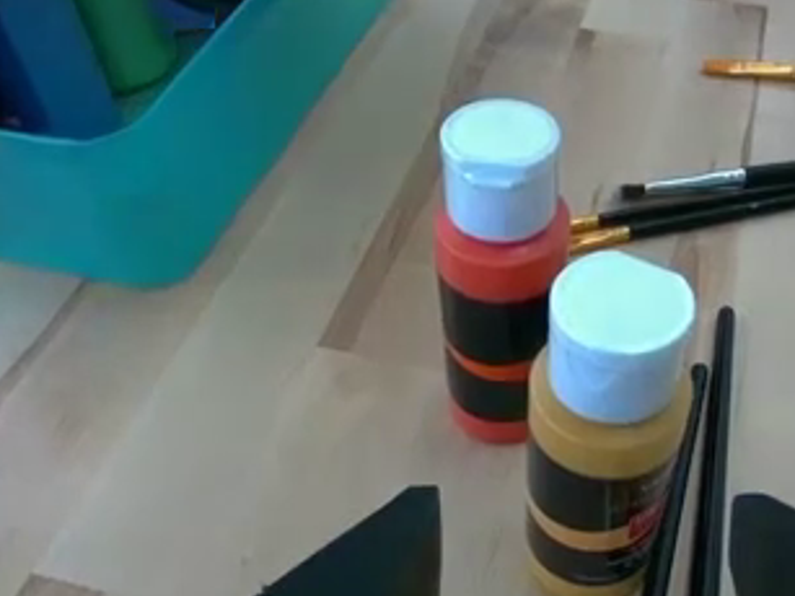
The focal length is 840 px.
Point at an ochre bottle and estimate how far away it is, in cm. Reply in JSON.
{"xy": [612, 382], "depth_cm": 15.8}
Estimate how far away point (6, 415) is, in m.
0.262
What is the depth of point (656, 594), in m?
0.224
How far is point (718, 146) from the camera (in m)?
0.342
